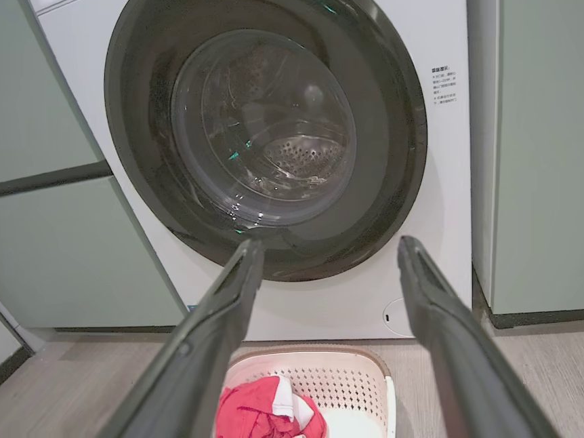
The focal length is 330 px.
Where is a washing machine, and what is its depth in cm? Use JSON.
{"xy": [263, 66], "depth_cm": 48.7}
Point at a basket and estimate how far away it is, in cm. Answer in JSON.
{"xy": [338, 374], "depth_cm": 55.7}
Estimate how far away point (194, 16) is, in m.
0.433
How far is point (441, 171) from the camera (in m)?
0.496
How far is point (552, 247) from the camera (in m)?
0.534
